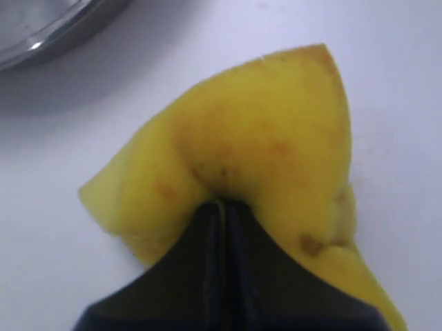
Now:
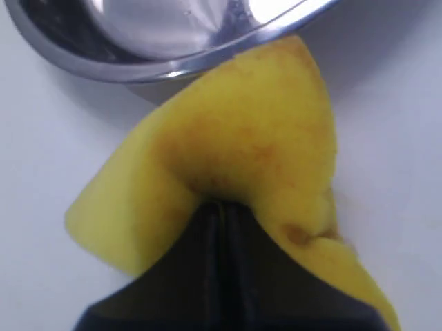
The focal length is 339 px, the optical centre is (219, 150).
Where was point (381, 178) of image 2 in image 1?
[81, 125]
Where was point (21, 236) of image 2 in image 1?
out of view
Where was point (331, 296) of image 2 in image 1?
on the gripper
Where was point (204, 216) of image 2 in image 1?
on the gripper
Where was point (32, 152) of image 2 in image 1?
out of view
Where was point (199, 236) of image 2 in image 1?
on the gripper
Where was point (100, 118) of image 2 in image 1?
out of view
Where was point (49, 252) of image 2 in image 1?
out of view
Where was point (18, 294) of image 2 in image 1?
out of view
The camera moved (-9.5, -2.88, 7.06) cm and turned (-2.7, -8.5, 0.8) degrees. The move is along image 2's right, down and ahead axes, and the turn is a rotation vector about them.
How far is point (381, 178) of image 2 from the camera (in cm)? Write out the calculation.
Match in image 1: (81, 125)
Lens distortion: small
Corrected for the turn = (81, 125) rotated by (2.7, 8.5, -0.8) degrees = (136, 112)
Parallax in x = 136 − 381 = -245 px
Pixels from centre = 136 − 219 = -83 px
Depth = (focal length × move right − pixels from centre × move ahead) ÷ parallax = (339 × (-9.5) − (-83) × 7.06) ÷ (-245) = (-3220.5 − (-585.98)) ÷ (-245) = -2634.52 ÷ (-245) = 10.8 cm
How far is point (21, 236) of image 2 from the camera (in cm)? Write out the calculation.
Match in image 1: out of view, so can't triangulate
Estimated depth ≈ 16.1 cm
